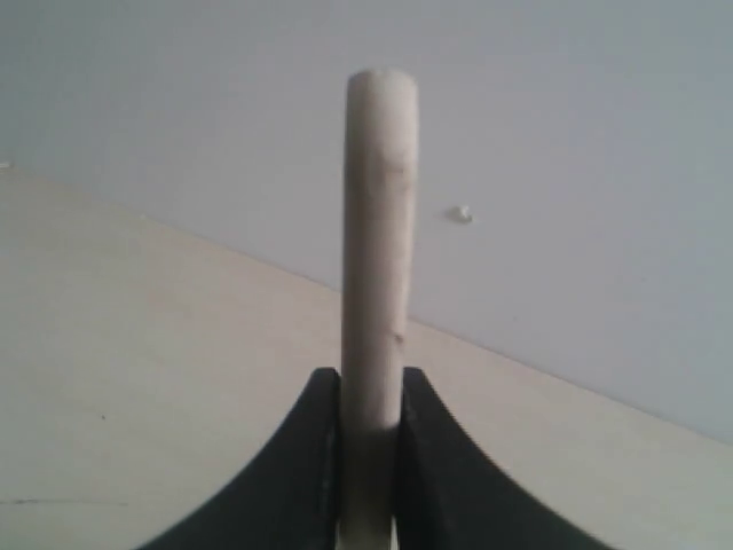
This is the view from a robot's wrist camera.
At what distance from the camera does the brush handle at (x=378, y=229) appear? Answer: About 3.2 inches
Taking the surface at (x=711, y=183) as the closer one, how much farther is the surface at (x=262, y=288)? Answer: About 3.4 inches
What is the range offset of the surface at (x=144, y=157) behind the surface at (x=330, y=350)? Answer: About 4.6 inches
The surface at (x=544, y=268) — depth? Answer: About 21.4 inches
For this image, determine the depth of the surface at (x=520, y=460). Answer: About 17.3 inches
